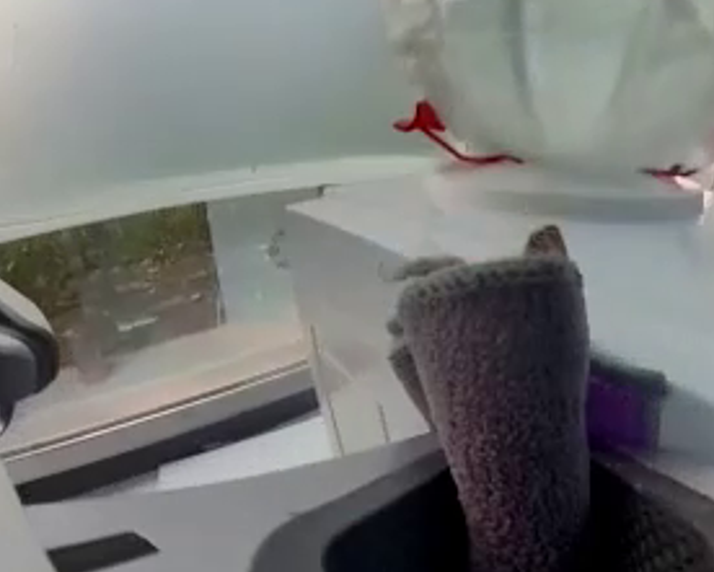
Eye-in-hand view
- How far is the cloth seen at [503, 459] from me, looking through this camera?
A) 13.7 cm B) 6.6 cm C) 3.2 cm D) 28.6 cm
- B) 6.6 cm
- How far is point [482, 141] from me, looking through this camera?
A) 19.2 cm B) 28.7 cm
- A) 19.2 cm
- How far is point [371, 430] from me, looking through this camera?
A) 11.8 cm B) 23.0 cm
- B) 23.0 cm
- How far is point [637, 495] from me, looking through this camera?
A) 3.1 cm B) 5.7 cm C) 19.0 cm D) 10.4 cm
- B) 5.7 cm
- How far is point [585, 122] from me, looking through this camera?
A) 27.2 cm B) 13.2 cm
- B) 13.2 cm
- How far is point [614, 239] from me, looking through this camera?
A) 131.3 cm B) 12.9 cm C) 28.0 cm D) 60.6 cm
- B) 12.9 cm
